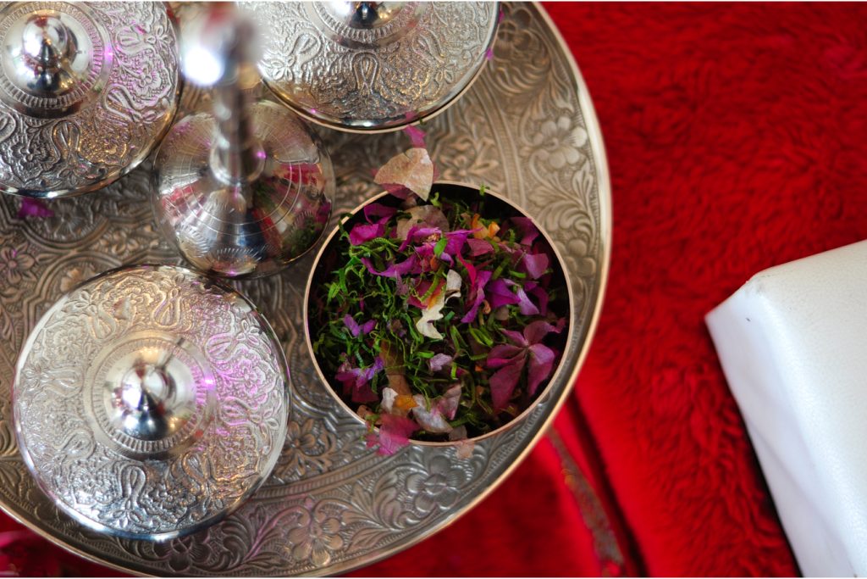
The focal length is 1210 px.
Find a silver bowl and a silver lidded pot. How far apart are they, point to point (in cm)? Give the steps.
Silver bowl: pixel (502, 212), depth ~ 50.7 cm
Silver lidded pot: pixel (150, 401), depth ~ 47.4 cm
Gap across the image ~ 15.9 cm
Depth gap = 50.7 - 47.4 = 3.3 cm
Distance = sqrt(gap across the image**2 + depth gap**2) = sqrt(15.9**2 + 3.3**2) = 16.2 cm
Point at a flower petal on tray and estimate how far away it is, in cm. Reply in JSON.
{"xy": [409, 172], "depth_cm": 48.6}
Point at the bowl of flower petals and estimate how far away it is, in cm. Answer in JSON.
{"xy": [437, 315], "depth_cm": 47.0}
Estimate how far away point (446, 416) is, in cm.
48.2
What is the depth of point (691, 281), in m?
0.631
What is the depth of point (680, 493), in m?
0.621
